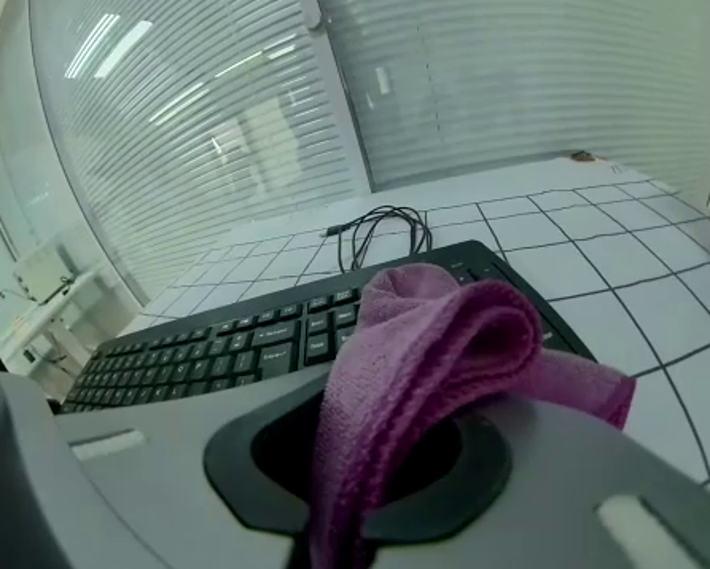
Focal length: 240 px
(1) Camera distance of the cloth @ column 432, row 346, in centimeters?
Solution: 7.1cm
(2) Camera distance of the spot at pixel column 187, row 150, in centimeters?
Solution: 47.1cm
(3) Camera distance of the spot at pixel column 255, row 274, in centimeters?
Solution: 30.9cm
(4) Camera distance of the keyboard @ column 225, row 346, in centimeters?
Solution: 17.1cm
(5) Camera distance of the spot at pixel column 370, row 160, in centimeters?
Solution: 44.6cm
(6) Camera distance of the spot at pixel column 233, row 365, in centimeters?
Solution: 15.5cm
